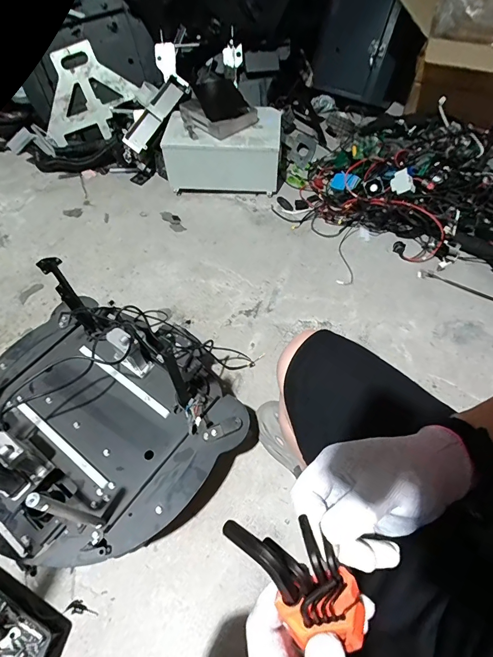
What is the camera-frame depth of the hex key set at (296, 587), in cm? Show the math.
Edges: (226, 522), (362, 647)
Real span across the view ~ 11.8 cm
Apparent span = sqrt((362 - 226)**2 + (647 - 522)**2) = 185 px
Focal length ~ 370 px
Depth = focal length * real span / apparent span = 370 * 11.8 / 185 = 23.6 cm
